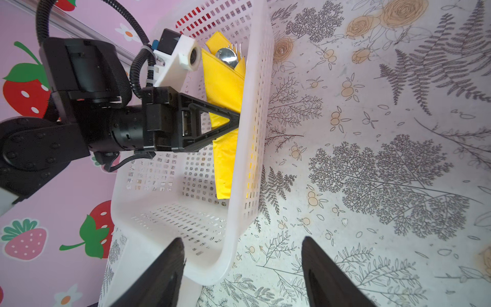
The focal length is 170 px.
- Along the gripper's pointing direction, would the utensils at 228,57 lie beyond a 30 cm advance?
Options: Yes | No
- No
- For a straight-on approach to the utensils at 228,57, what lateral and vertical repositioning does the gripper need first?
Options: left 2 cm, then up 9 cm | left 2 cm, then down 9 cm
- left 2 cm, then up 9 cm
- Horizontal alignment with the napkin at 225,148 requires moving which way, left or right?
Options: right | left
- left
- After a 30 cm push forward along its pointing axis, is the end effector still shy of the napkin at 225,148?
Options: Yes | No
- No
